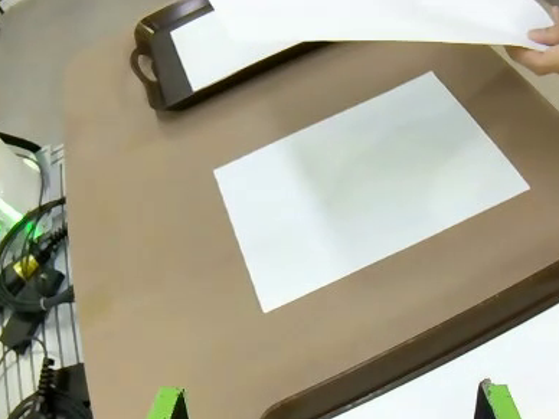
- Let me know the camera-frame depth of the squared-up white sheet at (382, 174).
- ~21.4in
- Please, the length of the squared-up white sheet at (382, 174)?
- ~11.6in
